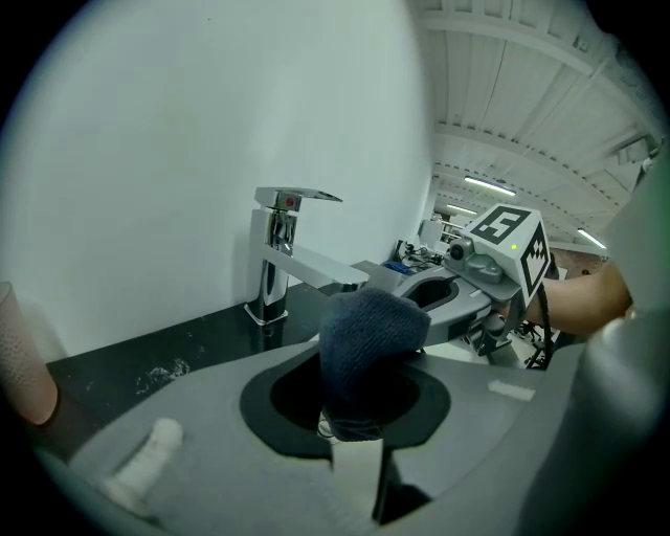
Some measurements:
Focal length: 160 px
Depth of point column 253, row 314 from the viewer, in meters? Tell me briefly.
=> From the viewpoint of this photo, point column 253, row 314 is 0.198 meters away.
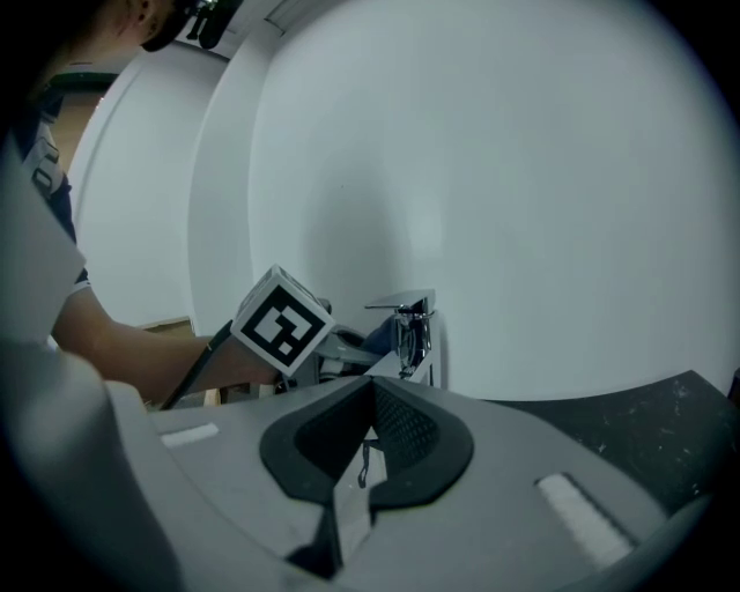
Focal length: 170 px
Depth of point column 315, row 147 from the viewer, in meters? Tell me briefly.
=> From the viewpoint of this photo, point column 315, row 147 is 0.320 meters away.
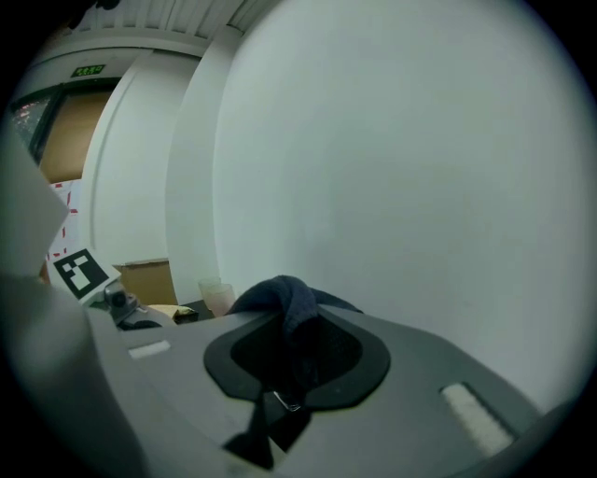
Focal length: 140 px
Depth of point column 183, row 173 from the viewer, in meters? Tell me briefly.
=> From the viewpoint of this photo, point column 183, row 173 is 0.448 meters away.
